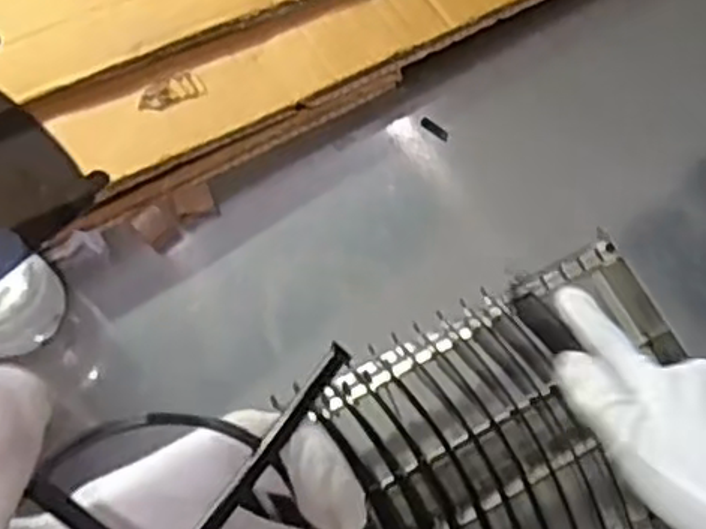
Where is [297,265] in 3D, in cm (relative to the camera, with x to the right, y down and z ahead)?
(-3.2, 0.0, 58.8)

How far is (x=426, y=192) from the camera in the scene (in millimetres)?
624

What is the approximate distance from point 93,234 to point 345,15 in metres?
0.23

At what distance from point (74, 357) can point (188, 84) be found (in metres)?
0.19

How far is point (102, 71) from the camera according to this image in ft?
2.15

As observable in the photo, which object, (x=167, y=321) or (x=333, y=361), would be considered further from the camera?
(x=167, y=321)

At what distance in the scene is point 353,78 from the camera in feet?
2.10

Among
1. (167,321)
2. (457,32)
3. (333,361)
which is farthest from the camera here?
(457,32)

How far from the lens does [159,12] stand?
0.67 m

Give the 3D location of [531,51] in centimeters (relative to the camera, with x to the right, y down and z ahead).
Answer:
(13.5, -16.2, 66.2)

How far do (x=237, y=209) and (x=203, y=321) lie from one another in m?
0.10

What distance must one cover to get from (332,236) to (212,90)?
0.458 feet

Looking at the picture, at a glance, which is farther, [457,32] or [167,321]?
[457,32]

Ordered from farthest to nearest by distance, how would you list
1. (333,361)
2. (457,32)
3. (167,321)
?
(457,32), (167,321), (333,361)

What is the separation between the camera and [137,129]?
24.90 inches

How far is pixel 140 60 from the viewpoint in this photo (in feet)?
2.16

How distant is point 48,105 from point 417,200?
9.83 inches

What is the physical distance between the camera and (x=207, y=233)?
63.5 cm

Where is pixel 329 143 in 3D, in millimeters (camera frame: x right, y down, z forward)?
(-14, -89, 664)

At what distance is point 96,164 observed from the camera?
62.0 centimetres

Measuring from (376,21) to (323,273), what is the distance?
19.4cm

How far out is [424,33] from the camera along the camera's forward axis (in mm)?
643
